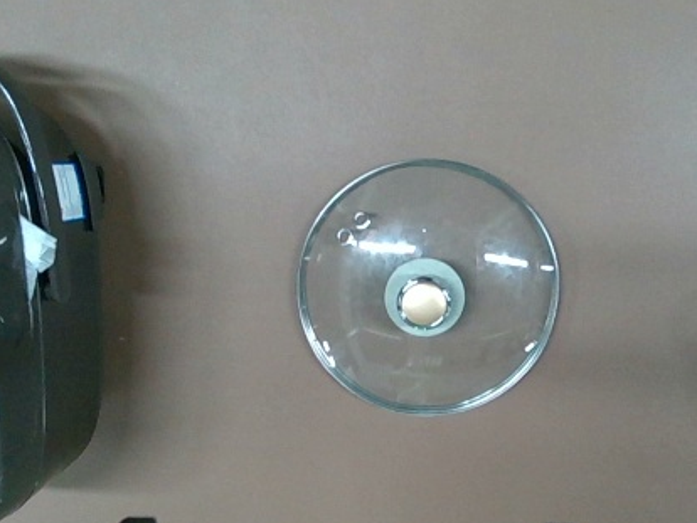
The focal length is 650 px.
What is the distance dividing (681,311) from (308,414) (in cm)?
36.7

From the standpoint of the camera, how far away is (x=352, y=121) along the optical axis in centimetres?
59.4

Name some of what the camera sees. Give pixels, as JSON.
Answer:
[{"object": "glass lid", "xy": [428, 286]}]

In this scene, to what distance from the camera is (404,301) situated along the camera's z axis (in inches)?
21.61

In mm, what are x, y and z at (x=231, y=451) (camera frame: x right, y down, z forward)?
(-118, 192, 653)

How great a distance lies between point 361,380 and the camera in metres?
0.624

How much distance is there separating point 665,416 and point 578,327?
12.4 cm

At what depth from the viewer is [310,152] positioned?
1.977 feet

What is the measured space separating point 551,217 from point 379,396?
232 millimetres

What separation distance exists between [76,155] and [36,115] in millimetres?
56

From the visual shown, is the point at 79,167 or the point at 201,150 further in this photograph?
the point at 201,150

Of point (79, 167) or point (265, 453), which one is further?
point (265, 453)

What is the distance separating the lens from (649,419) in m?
0.598

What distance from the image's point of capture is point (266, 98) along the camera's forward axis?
0.600m

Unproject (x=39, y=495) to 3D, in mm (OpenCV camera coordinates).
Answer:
(-323, 246, 685)

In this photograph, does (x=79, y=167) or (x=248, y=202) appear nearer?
(x=79, y=167)

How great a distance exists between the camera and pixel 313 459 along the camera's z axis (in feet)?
2.113

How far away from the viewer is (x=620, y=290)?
0.586 meters
